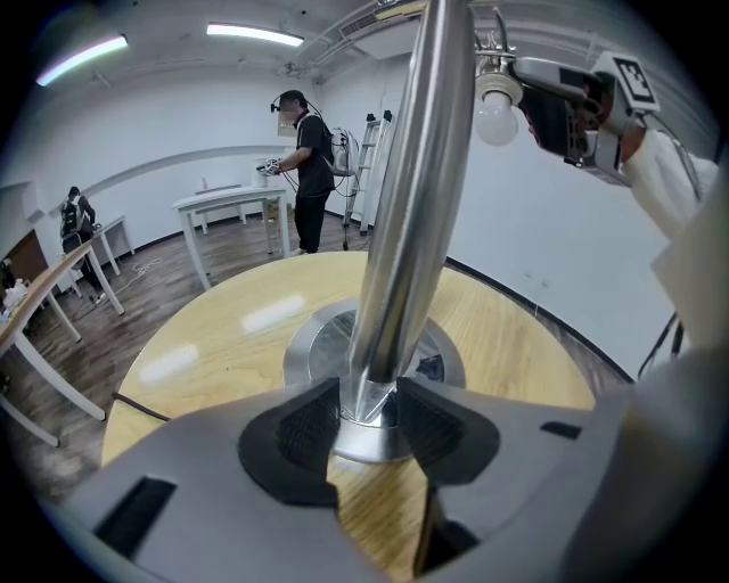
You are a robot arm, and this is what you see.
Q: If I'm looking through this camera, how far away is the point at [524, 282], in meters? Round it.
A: It's roughly 1.60 m from the lens.
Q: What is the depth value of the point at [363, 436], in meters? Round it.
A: Roughly 0.09 m.
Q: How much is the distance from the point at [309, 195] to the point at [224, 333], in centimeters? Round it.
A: Approximately 138 cm.
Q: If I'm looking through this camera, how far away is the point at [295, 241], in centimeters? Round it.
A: Depth: 219 cm.
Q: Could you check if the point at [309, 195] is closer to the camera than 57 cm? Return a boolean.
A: false
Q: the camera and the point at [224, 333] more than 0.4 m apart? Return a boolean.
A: false
